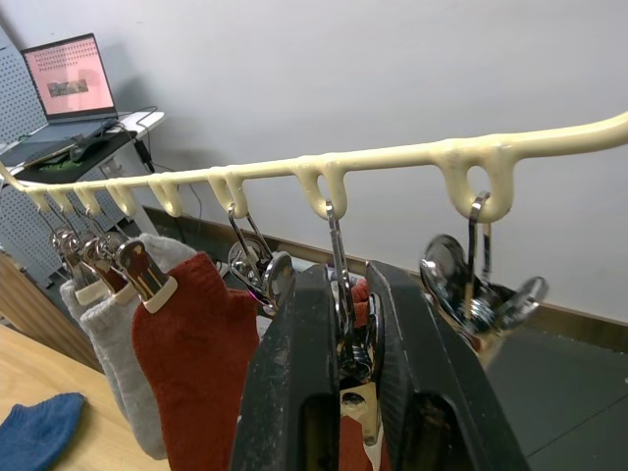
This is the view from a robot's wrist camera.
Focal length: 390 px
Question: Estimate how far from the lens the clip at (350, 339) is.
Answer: Around 8.5 centimeters.

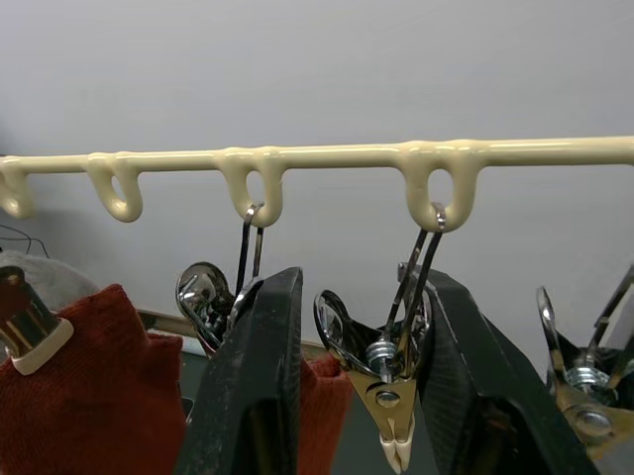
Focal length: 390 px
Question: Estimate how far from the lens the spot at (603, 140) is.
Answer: Around 6.3 centimeters.

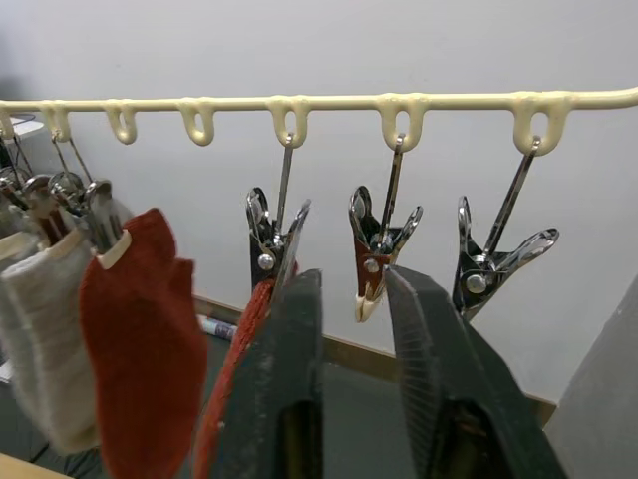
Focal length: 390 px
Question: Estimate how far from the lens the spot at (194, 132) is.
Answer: Around 16.4 centimeters.

